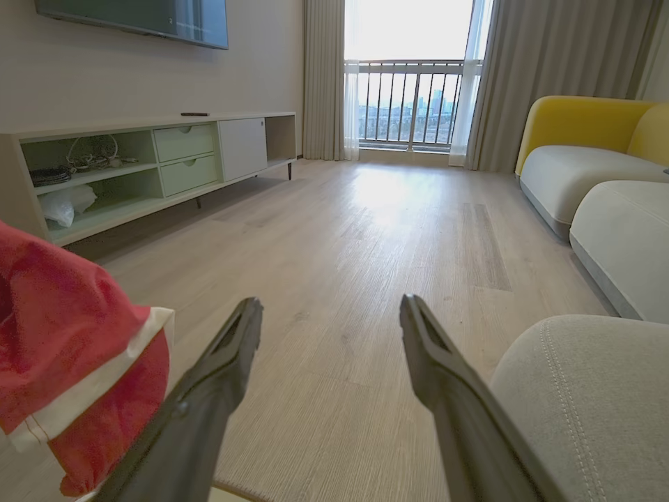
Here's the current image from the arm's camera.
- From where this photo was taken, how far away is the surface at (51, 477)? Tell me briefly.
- It's about 57.4 centimeters away.
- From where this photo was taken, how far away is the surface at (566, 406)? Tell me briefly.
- It's about 32.1 centimeters away.
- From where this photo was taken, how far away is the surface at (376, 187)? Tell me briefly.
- It's about 256.7 centimeters away.
